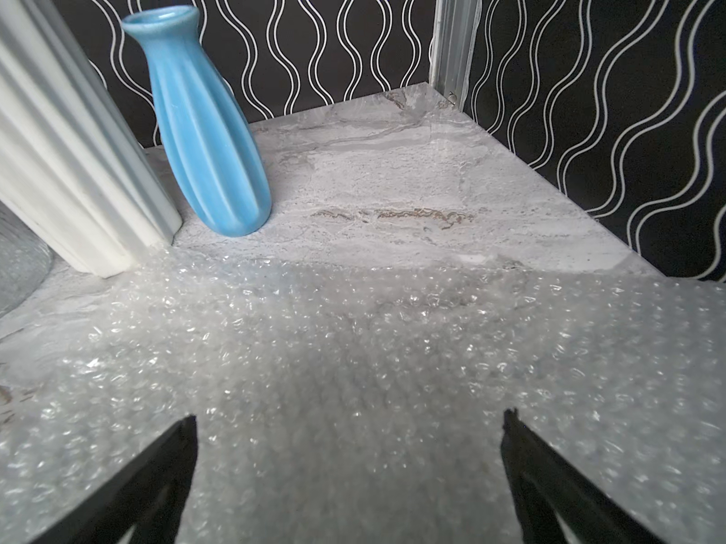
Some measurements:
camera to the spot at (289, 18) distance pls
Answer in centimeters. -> approximately 33.4 centimeters
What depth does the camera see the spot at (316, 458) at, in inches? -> approximately 5.5 inches
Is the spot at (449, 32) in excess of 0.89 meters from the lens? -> no
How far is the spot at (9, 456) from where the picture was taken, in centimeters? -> approximately 14.6 centimeters
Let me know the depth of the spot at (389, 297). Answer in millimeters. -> approximately 194 millimeters
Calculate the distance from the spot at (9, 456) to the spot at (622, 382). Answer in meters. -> approximately 0.305 meters
